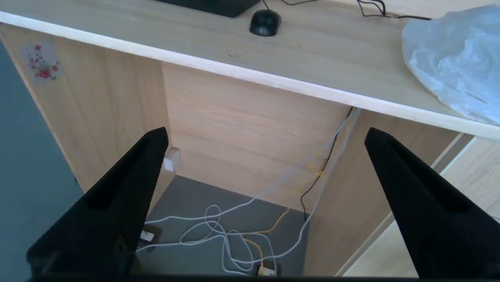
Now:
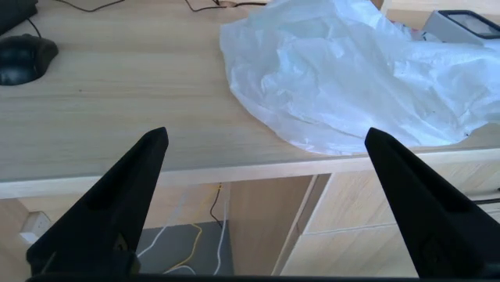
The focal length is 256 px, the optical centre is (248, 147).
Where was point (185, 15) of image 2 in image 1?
[358, 17]
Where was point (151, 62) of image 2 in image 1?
[340, 41]
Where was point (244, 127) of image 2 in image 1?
[414, 91]
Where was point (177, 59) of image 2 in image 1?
[358, 43]
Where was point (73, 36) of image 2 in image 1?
[283, 17]
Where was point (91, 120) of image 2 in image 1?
[314, 63]
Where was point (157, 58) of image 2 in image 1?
[344, 40]
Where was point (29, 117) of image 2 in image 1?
[279, 54]
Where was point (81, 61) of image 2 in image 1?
[295, 32]
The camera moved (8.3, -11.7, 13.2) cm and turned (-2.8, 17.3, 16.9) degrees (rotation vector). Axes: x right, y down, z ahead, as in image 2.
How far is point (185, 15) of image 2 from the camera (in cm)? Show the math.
In image 1: (358, 17)
Lens distortion: small
Without the rotation = (358, 17) rotated by (2.8, -17.3, -16.9) degrees = (236, -6)
Shift in x = 236 - 185 = 51 px
Pixels from centre = 236 - 248 = -12 px
Depth = (focal length * move right - pixels from centre * move ahead) / shift = (256 * 8.3 - (-12) * 13.2) / 51 = (2124.8 - (-158.4)) / 51 = 2283.2 / 51 = 44.8 cm
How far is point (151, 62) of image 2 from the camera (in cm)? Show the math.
In image 1: (340, 41)
Lens distortion: small
Without the rotation = (340, 41) rotated by (2.8, -17.3, -16.9) degrees = (226, 20)
Shift in x = 226 - 151 = 75 px
Pixels from centre = 226 - 248 = -22 px
Depth = (focal length * move right - pixels from centre * move ahead) / shift = (256 * 8.3 - (-22) * 13.2) / 75 = (2124.8 - (-290.4)) / 75 = 2415.2 / 75 = 32.2 cm
